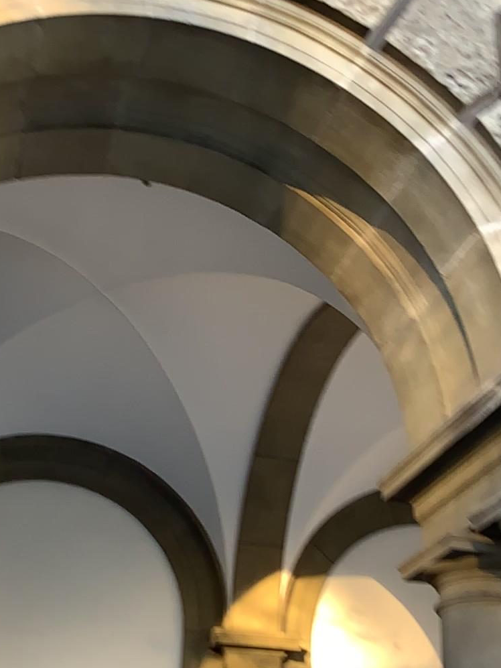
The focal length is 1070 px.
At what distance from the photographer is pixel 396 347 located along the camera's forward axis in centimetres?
477

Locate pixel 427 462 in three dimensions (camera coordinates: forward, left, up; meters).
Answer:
(4.48, -0.75, -0.54)

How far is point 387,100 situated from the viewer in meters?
4.21

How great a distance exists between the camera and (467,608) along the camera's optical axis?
4079 millimetres

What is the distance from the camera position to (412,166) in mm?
4252

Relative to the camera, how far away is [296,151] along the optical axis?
15.2 feet

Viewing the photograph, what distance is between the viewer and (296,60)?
421 cm

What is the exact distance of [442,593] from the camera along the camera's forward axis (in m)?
4.22

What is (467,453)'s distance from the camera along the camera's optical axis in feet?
13.7

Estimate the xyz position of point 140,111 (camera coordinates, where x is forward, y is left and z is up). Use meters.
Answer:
(4.61, 0.47, 0.96)

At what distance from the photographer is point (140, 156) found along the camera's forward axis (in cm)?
488
